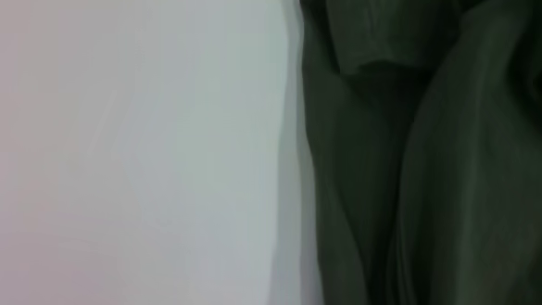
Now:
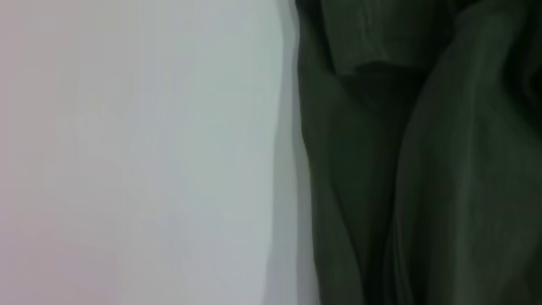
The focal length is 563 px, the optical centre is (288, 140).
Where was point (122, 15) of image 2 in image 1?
[127, 13]
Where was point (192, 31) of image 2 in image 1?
[197, 29]
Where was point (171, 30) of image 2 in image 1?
[176, 28]
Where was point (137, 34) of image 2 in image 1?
[142, 33]
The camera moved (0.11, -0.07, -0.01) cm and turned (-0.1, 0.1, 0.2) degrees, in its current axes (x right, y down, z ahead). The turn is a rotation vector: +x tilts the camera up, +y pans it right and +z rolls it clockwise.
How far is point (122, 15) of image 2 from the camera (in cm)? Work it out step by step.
In image 1: (127, 13)
Lens distortion: small
With the camera's turn undone = (127, 13) rotated by (0.1, -0.1, -0.2) degrees = (125, 12)
Shift in x = 125 − 122 = 3 px, too small to triangulate
Estimated depth ≈ 20.4 cm
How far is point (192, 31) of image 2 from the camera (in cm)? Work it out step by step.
In image 1: (197, 29)
Lens distortion: small
With the camera's turn undone = (197, 29) rotated by (0.1, -0.1, -0.2) degrees = (196, 28)
Shift in x = 196 − 192 = 4 px, too small to triangulate
Estimated depth ≈ 21.2 cm
